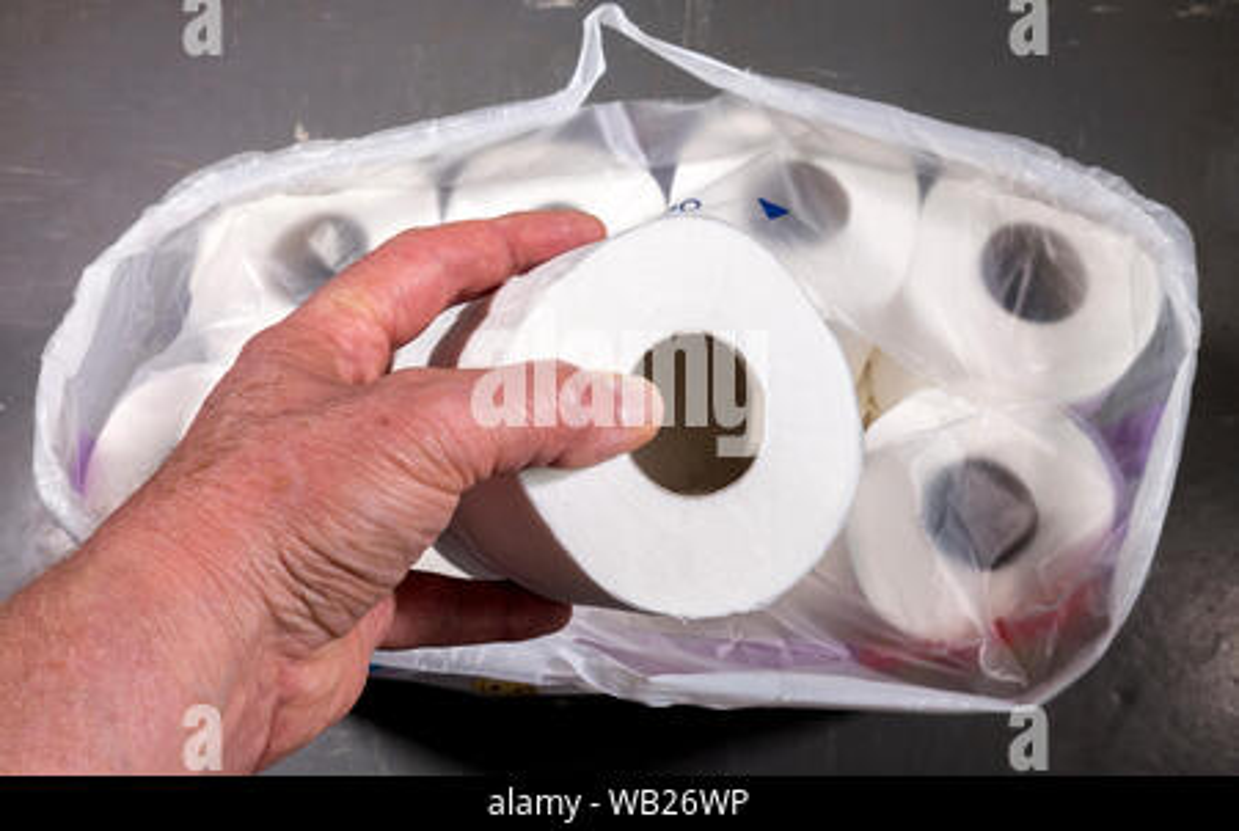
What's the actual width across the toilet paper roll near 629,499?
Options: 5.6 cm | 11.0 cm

11.0 cm

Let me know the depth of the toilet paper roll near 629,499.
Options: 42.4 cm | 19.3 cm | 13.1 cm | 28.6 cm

42.4 cm

